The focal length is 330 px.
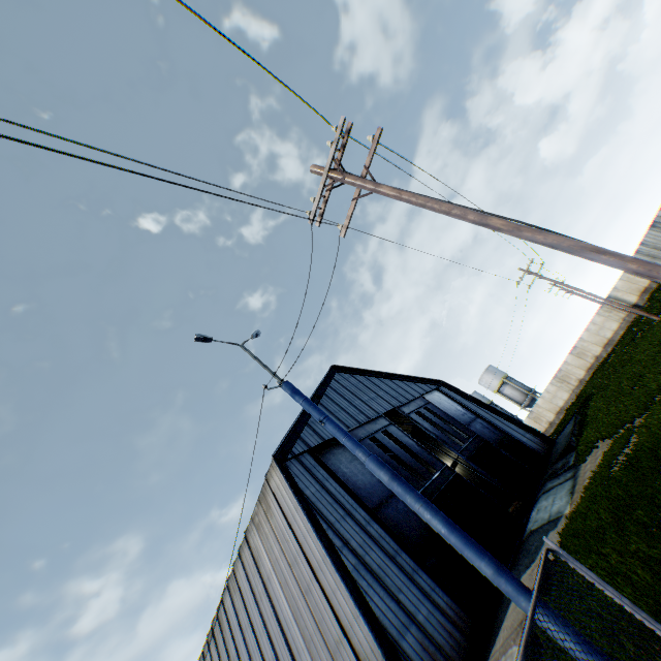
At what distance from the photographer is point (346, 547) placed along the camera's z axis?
13992mm

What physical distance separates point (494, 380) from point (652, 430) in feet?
161

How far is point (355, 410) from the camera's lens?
2412 centimetres

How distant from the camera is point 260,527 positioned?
57.0 ft

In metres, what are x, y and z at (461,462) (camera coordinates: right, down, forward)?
(13.82, 13.93, 34.97)

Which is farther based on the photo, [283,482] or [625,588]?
[283,482]

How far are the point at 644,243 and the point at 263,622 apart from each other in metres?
32.7

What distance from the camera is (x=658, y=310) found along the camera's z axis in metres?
26.7

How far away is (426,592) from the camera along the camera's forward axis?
44.0 feet

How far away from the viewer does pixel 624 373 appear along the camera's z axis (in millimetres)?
21906

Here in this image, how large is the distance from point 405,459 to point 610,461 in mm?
10077

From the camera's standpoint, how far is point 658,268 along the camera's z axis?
430 cm

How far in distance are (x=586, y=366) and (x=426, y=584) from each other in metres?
43.5

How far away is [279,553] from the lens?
15.8 m

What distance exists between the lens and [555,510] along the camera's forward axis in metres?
17.0

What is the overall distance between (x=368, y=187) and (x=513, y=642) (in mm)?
13299

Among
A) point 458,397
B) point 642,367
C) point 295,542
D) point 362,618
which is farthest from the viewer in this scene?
point 458,397

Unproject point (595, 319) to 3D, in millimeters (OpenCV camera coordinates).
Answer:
(34893, -1428, 43531)

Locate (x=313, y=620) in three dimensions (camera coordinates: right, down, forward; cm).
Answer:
(-70, 1192, 1359)

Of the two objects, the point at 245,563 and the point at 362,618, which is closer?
the point at 362,618

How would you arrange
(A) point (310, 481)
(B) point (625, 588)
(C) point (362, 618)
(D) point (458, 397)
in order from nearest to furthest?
(B) point (625, 588)
(C) point (362, 618)
(A) point (310, 481)
(D) point (458, 397)

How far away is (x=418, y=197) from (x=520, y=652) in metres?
6.59

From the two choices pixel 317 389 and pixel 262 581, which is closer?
pixel 262 581
